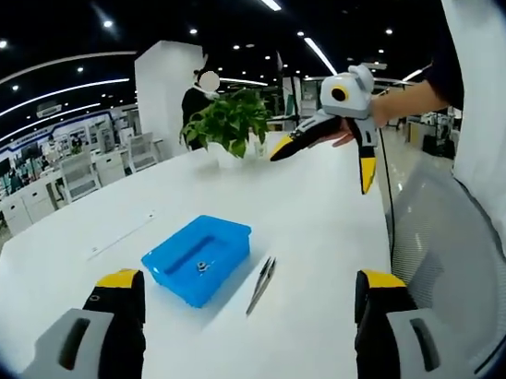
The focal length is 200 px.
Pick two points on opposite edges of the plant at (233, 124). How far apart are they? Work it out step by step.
Actual size ≈ 30.7 cm
Edges: (203, 145), (264, 105)
Size in the image = √((264 − 203)² + (145 − 105)²) = 73 px
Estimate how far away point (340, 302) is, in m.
0.215
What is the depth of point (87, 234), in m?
0.416
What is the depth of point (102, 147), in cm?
258.4
